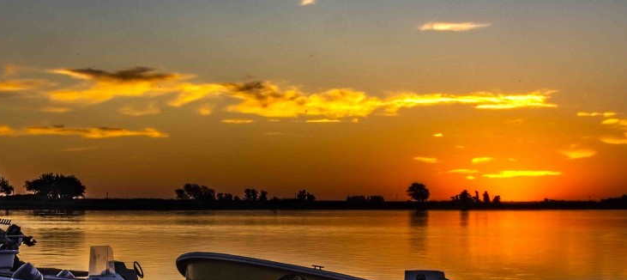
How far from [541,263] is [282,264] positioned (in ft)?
155

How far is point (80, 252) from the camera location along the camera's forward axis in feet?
171

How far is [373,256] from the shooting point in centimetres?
5873

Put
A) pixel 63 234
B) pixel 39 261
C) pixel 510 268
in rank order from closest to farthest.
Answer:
pixel 39 261, pixel 510 268, pixel 63 234

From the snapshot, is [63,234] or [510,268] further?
[63,234]

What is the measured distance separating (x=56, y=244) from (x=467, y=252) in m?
28.3

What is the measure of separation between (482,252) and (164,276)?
34550 mm

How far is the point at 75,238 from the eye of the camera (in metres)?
71.8

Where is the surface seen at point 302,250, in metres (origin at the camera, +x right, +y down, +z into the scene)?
(-0.77, 7.49, 64.72)

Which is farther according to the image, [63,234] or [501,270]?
[63,234]

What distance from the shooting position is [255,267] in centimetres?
1235

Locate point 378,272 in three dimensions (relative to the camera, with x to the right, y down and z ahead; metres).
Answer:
(3.05, 6.25, 45.17)

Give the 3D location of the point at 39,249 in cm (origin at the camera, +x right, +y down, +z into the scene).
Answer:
(-1606, 643, 5471)

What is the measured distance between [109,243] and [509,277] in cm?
3159

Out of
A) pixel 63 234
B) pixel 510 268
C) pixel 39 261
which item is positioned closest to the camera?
pixel 39 261

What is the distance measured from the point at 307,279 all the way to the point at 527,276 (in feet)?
118

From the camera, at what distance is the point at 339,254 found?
6002 centimetres

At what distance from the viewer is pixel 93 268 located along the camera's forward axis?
1582 centimetres

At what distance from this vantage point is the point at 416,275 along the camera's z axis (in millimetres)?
14585

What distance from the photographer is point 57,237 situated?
72.4 m

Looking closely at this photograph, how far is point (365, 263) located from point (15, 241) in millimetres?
25156

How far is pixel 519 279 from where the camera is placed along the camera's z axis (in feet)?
146
